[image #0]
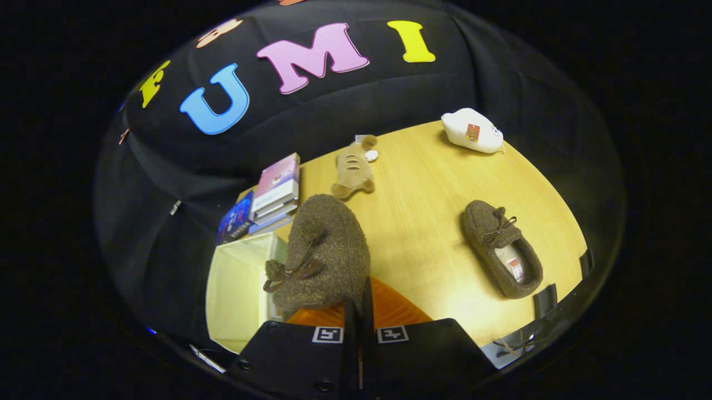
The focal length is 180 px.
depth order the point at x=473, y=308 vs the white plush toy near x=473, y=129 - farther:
the white plush toy near x=473, y=129
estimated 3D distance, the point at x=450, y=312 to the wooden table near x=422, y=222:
9 inches
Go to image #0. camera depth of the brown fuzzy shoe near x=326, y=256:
5 inches
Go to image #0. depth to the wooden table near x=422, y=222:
15 inches
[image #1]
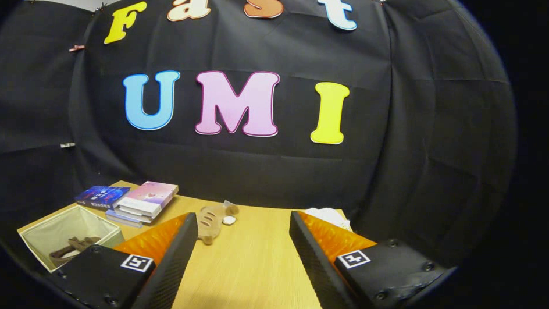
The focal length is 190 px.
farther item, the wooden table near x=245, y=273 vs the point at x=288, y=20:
the point at x=288, y=20
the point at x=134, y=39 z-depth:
25 inches
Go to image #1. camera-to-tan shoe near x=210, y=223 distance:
22 inches
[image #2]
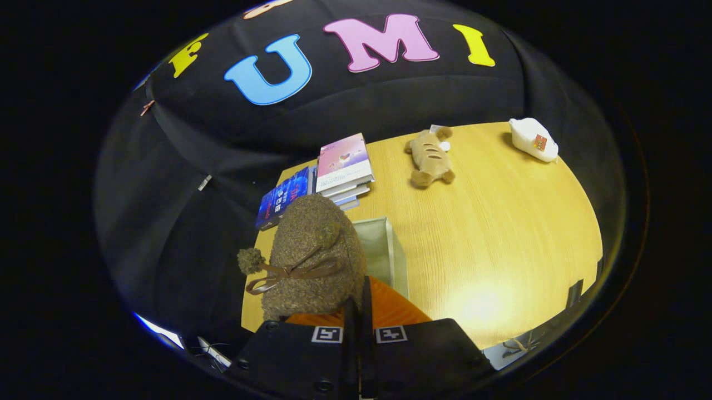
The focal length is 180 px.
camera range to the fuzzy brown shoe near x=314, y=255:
5 inches
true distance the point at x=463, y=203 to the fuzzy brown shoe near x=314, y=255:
16 inches
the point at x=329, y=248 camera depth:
5 inches
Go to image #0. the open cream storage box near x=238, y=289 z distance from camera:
12 inches
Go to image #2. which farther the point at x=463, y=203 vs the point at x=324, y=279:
the point at x=463, y=203
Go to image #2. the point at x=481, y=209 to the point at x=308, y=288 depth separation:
11 inches
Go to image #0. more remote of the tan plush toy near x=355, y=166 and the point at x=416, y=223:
the tan plush toy near x=355, y=166
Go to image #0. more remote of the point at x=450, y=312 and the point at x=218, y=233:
the point at x=218, y=233
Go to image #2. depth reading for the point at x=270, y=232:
24 inches
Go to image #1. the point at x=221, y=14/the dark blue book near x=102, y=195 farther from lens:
the point at x=221, y=14
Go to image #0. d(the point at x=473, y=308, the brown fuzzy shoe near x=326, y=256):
12 inches
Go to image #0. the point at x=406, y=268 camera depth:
13 inches
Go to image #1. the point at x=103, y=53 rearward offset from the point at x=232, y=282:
10 inches
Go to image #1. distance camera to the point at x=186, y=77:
28 inches
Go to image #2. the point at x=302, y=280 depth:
4 inches
